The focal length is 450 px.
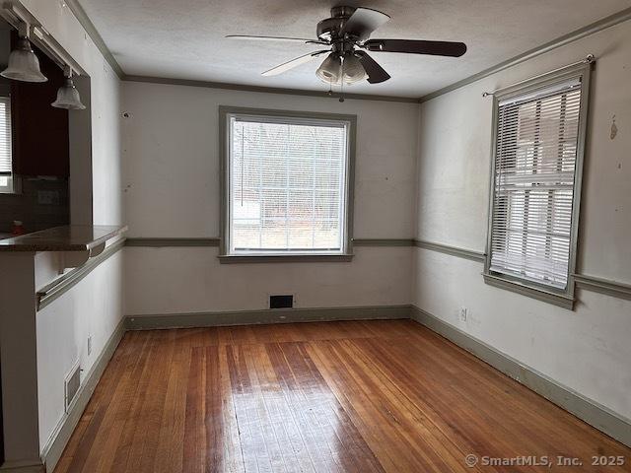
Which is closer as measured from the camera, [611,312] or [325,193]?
[611,312]

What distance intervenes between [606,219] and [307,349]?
8.09 ft

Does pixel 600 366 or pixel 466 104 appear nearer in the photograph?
pixel 600 366

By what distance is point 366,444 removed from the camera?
243 centimetres

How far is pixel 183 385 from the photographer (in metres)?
3.13

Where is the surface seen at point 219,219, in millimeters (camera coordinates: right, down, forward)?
(-960, -172, 4492)

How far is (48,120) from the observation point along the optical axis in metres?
2.91

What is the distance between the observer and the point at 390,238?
4957mm

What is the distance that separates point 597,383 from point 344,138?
124 inches

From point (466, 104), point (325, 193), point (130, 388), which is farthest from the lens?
point (325, 193)

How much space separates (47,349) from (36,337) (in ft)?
0.57

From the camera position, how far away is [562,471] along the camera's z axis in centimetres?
224

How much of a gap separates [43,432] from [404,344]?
2.93m

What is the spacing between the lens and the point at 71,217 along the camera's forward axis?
2.95 metres

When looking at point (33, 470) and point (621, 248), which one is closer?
point (33, 470)

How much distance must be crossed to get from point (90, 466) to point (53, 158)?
191cm

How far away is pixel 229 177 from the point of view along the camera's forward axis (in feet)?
14.7

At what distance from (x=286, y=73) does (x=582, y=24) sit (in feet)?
7.31

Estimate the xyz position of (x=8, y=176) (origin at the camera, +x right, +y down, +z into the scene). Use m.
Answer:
(-2.33, -0.45, 3.41)

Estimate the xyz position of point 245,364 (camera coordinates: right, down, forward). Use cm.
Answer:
(-55, 101, 357)

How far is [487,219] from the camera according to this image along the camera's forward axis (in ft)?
12.2

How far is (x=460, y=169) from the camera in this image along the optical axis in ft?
13.5

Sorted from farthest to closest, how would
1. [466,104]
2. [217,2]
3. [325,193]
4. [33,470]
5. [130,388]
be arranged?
[325,193], [466,104], [130,388], [217,2], [33,470]
